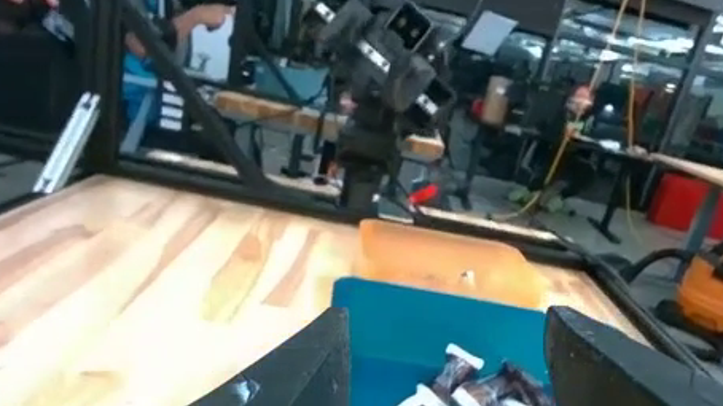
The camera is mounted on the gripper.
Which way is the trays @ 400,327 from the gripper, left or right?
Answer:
left
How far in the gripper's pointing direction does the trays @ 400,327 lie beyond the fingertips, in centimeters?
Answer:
29.1
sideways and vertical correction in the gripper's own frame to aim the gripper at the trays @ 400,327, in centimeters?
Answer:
left by 2.1 and down by 16.1
